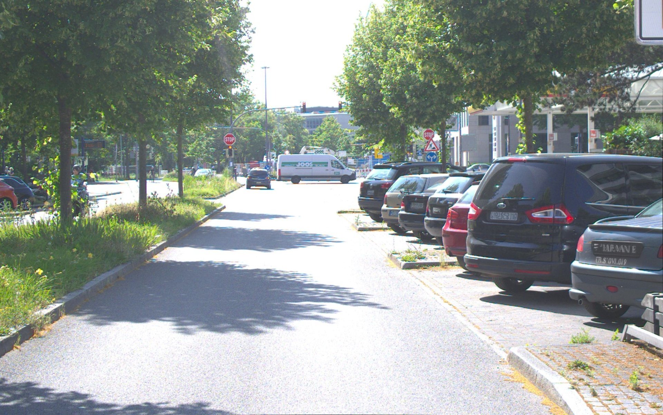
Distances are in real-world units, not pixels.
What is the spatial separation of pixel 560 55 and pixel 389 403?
42.0 feet

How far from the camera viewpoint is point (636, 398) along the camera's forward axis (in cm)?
769

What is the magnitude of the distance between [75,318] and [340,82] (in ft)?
104

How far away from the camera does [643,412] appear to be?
23.4ft

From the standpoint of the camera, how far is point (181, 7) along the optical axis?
1915 centimetres

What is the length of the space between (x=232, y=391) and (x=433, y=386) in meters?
1.41

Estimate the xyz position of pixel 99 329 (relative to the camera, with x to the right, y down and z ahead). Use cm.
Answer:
(-211, 114, 1084)

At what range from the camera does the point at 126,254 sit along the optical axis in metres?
16.7

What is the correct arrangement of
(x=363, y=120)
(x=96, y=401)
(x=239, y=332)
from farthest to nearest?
(x=363, y=120)
(x=239, y=332)
(x=96, y=401)

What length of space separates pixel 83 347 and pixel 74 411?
256 centimetres

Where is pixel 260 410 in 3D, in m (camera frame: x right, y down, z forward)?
(-0.42, 1.26, 7.26)

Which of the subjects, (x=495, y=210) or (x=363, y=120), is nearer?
(x=495, y=210)

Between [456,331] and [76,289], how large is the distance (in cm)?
436

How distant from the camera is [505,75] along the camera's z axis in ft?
62.7

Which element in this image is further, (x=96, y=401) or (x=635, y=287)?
(x=635, y=287)

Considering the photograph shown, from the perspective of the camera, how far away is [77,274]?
13573mm

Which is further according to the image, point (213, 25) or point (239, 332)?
point (213, 25)

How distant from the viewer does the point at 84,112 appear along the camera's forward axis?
2073 cm

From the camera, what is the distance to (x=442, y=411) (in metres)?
7.25

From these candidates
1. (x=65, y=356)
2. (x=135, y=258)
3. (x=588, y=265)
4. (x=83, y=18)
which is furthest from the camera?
(x=83, y=18)

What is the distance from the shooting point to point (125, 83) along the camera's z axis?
18.6 meters

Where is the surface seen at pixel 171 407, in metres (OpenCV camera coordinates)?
(-0.99, 1.26, 7.39)

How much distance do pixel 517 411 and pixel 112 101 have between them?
1413cm
